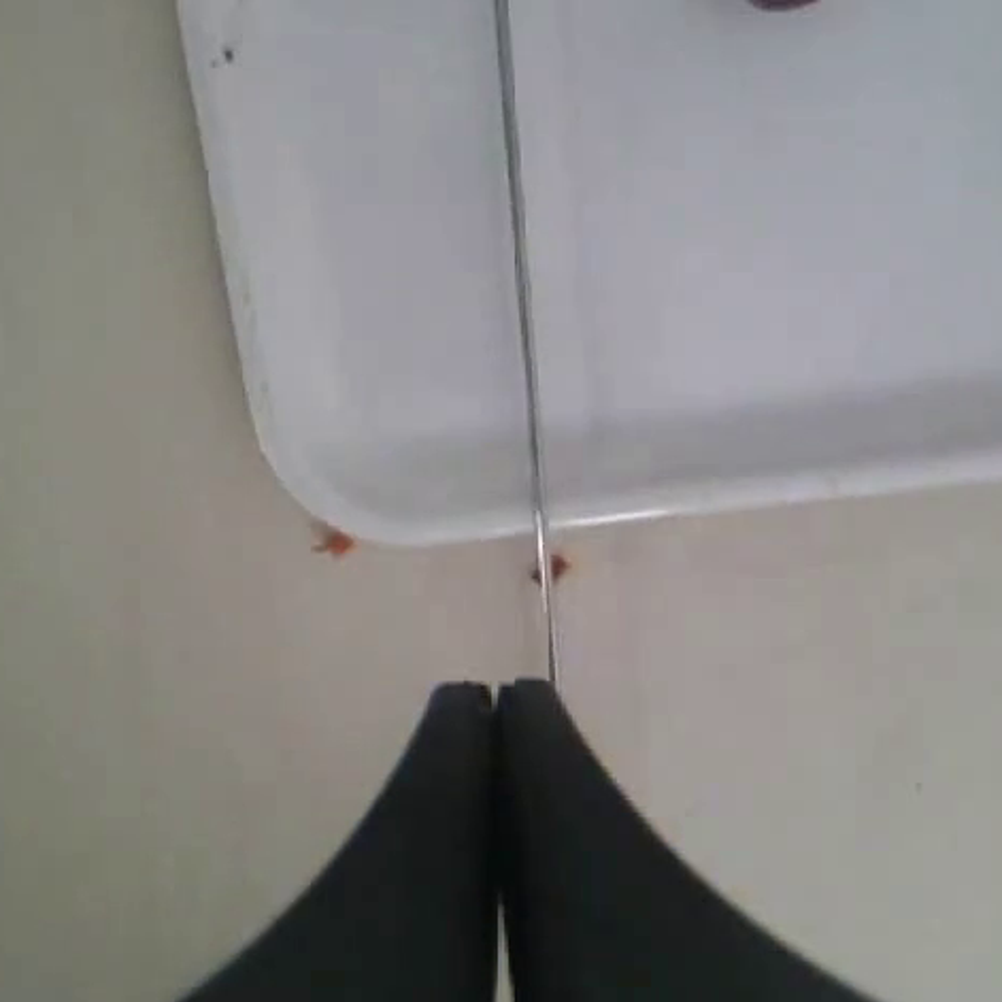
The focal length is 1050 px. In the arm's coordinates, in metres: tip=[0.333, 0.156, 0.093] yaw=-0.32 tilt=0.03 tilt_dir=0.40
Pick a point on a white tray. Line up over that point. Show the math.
White tray: pixel (847, 256)
Where the gripper would land: (466, 467)
Gap right in the picture ≈ 0.075 m
Gap up in the picture ≈ 0.044 m
Picture right, in the arm's axes = (cos(yaw), sin(yaw)) = (cos(-0.32), sin(-0.32)) = (0.949, -0.315)
Picture up, in the arm's axes = (-sin(yaw), cos(yaw)) = (0.315, 0.949)
Move = gap right × picture right + gap up × picture up = 0.075 × (0.949, -0.315) + 0.044 × (0.315, 0.949) = (0.085, 0.018) m
New position = tip + move = (0.333, 0.156) + (0.085, 0.018) = (0.418, 0.174) m
Distance to move = √(0.085² + 0.018²) = 0.087 m
Already lined up (within 0.02 m)? 0.087 ≥ 0.02, so no
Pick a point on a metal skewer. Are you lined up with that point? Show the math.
Metal skewer: pixel (507, 73)
Where the gripper would land: (466, 467)
Gap right in the picture ≈ 0.006 m
Gap up in the picture ≈ 0.077 m
Picture right, in the arm's axes = (cos(yaw), sin(yaw)) = (cos(-0.32), sin(-0.32)) = (0.949, -0.315)
Picture up, in the arm's axes = (-sin(yaw), cos(yaw)) = (0.315, 0.949)
Move = gap right × picture right + gap up × picture up = 0.006 × (0.949, -0.315) + 0.077 × (0.315, 0.949) = (0.030, 0.071) m
New position = tip + move = (0.333, 0.156) + (0.030, 0.071) = (0.363, 0.227) m
Distance to move = √(0.030² + 0.071²) = 0.077 m
Lined up (within 0.02 m)? 0.077 ≥ 0.02, so no
